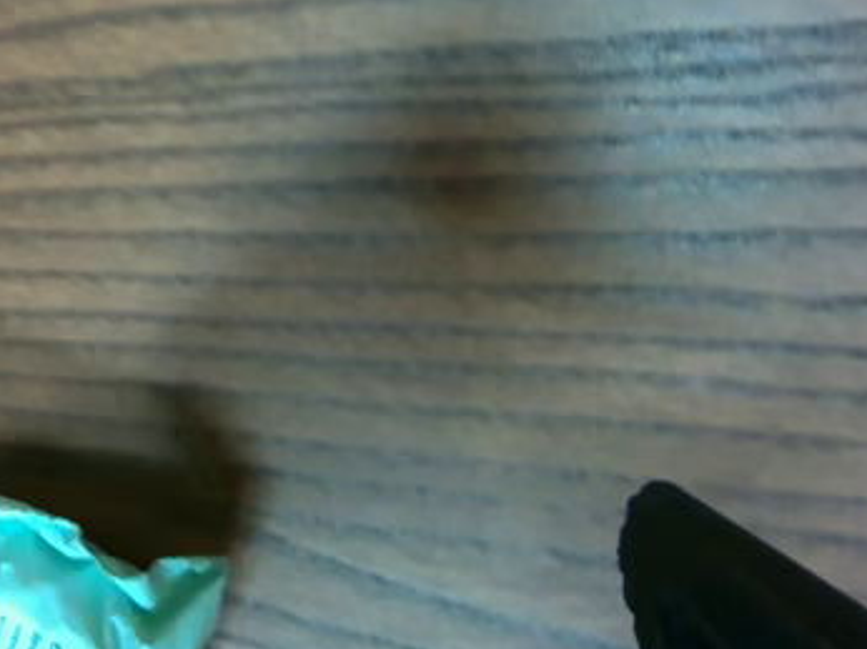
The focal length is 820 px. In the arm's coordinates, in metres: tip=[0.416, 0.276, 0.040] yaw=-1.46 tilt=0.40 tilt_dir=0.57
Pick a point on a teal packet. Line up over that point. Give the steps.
Teal packet: pixel (88, 615)
Going straight down, the gripper lands at: (379, 405)
Offset right in the image ≈ -0.044 m
Offset up in the image ≈ -0.030 m
Image right, in the arm's axes = (cos(yaw), sin(yaw)) = (cos(-1.46), sin(-1.46)) = (0.111, -0.994)
Image up, in the arm's axes = (-sin(yaw), cos(yaw)) = (0.994, 0.111)
Move = offset right * image right + offset up * image up = -0.044 * (0.111, -0.994) + (-0.030) * (0.994, 0.111) = (-0.035, 0.040) m
Goal = tip + move = (0.416, 0.276) + (-0.035, 0.040) = (0.381, 0.316) m
Length of the move = sqrt((-0.035)^2 + 0.040^2) = 0.053 m
Lined up already (within 0.02 m)? 0.053 >= 0.02, so no
